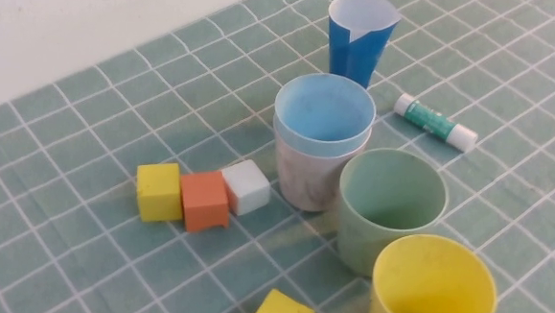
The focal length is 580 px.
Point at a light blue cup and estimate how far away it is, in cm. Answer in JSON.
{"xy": [324, 110], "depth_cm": 48.5}
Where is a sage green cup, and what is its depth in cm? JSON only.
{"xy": [391, 209], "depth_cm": 48.6}
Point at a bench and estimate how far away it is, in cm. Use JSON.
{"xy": [57, 312], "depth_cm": 44.9}
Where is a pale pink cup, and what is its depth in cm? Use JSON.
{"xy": [311, 180], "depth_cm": 46.3}
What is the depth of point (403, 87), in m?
0.609
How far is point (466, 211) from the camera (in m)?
0.510
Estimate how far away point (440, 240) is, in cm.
37.7
